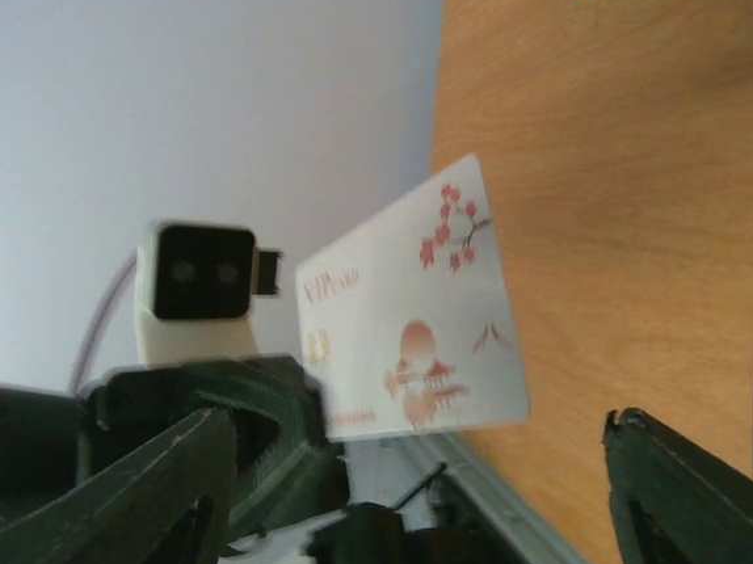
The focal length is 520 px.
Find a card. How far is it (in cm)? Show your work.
Pixel: (409, 339)
Edge pixels: (382, 211), (428, 431)
Size in the image = sqrt((428 - 382)**2 + (431 - 211)**2) = 225 px
True size ~ 5.4 cm
Depth = focal length * true size / size in the image = 520 * 5.4 / 225 = 12.5 cm
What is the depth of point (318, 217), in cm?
69.1
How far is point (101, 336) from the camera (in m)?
0.609
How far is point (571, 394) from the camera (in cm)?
37.4
